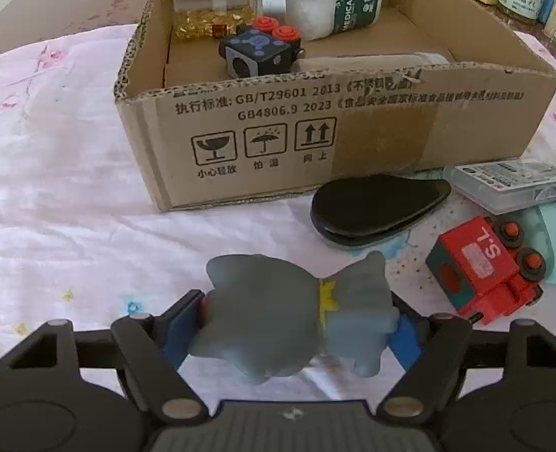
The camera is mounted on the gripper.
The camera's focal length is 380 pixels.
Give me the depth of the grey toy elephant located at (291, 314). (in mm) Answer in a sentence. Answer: The camera is 128 mm from the grey toy elephant located at (291, 314).
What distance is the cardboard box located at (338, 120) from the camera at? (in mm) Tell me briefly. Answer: Depth: 172 mm.
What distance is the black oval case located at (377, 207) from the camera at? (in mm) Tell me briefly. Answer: Somewhere near 195 mm.
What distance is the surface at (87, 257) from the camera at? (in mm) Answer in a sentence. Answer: The camera is 183 mm from the surface at (87, 257).
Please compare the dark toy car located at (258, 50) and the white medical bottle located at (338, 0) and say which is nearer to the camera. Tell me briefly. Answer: Going with the dark toy car.
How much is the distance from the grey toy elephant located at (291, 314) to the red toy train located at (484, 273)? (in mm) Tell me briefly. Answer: Straight line: 94 mm.
